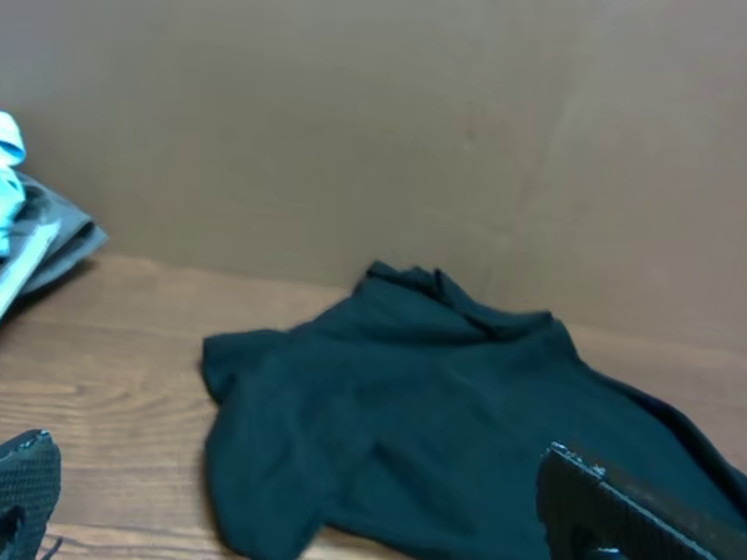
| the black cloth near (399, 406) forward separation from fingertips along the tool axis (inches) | 11.1 |
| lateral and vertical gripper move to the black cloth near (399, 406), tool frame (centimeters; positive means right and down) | [+8.5, +22.4] |
